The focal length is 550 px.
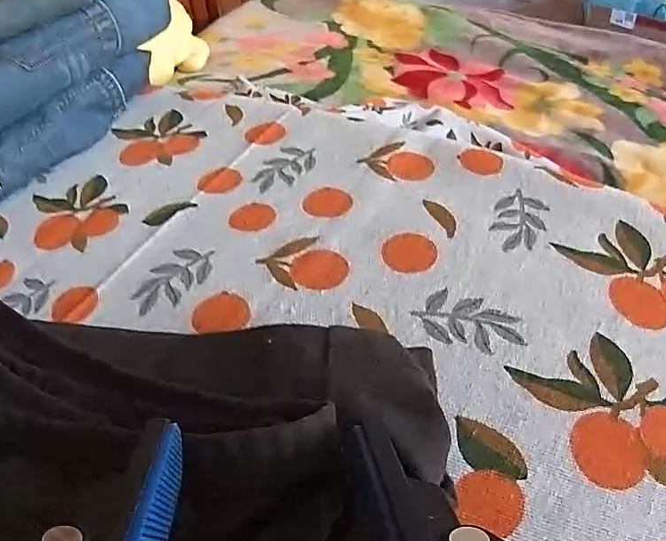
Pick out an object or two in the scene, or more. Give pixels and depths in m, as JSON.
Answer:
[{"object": "flowered blanket", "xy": [536, 92], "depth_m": 0.833}]

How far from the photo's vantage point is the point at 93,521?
74 millimetres

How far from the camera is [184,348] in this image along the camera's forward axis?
16.5 cm

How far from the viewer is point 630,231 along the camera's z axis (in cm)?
20.5

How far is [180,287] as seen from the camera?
0.650 feet

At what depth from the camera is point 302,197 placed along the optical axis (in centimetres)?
23.1

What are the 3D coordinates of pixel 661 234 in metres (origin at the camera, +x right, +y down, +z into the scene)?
(0.139, -0.016, 0.203)

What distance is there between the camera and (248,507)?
11.3cm

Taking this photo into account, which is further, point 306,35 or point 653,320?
point 306,35

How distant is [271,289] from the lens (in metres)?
0.195

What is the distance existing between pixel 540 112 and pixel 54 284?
768 millimetres

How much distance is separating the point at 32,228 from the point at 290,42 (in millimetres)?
800

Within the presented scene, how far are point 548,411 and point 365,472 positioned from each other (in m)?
0.084

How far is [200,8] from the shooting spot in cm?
113.6

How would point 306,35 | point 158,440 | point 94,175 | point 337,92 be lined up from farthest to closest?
point 306,35, point 337,92, point 94,175, point 158,440

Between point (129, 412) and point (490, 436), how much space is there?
0.329ft

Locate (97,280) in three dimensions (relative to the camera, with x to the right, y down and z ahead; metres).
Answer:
(-0.092, 0.003, 0.204)

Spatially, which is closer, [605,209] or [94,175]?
[605,209]
